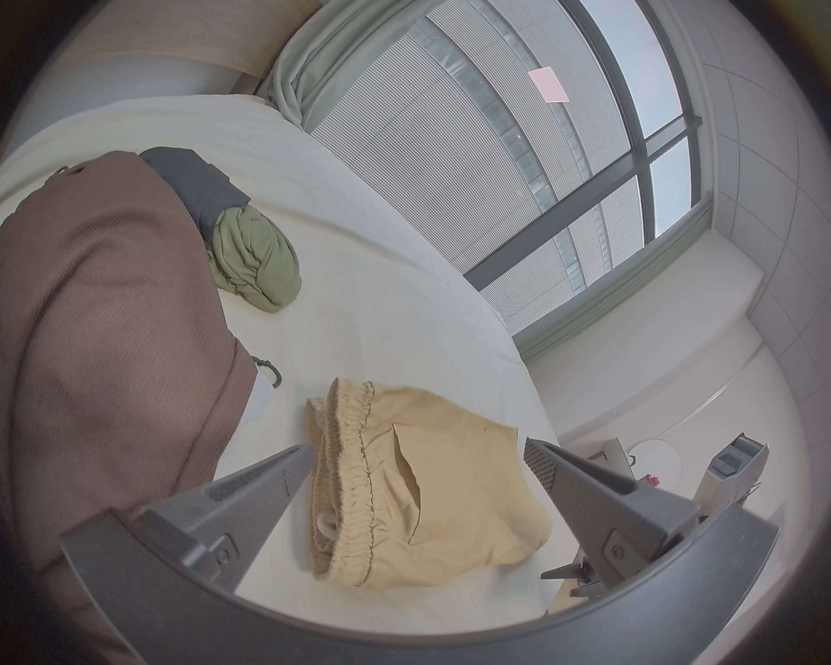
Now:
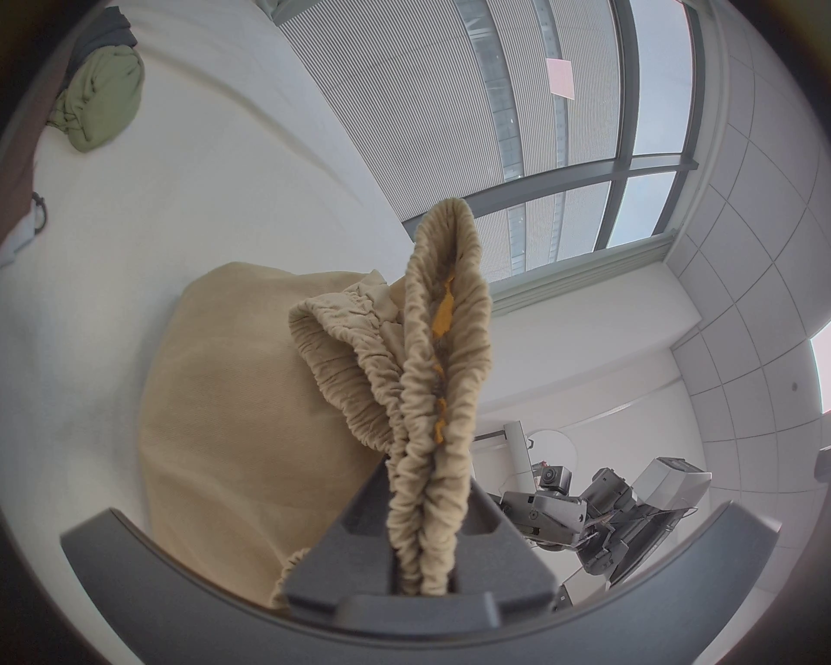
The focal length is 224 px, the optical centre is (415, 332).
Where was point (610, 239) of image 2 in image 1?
[655, 228]
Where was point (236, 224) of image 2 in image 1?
[396, 342]
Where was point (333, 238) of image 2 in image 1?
[440, 324]
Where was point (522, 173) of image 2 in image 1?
[556, 199]
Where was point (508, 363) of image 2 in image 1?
[594, 382]
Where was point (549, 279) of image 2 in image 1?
[611, 288]
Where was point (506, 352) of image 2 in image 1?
[589, 371]
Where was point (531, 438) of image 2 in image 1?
[632, 454]
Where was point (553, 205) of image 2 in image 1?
[593, 218]
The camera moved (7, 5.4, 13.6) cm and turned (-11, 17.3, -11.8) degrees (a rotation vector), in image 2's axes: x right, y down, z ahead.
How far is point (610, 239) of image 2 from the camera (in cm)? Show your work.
Match in image 1: (655, 228)
Lens distortion: too large to triangulate
Depth by eye: about 158.3 cm
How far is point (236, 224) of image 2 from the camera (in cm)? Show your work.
Match in image 1: (396, 342)
Lens distortion: too large to triangulate
Depth by eye: about 19.5 cm
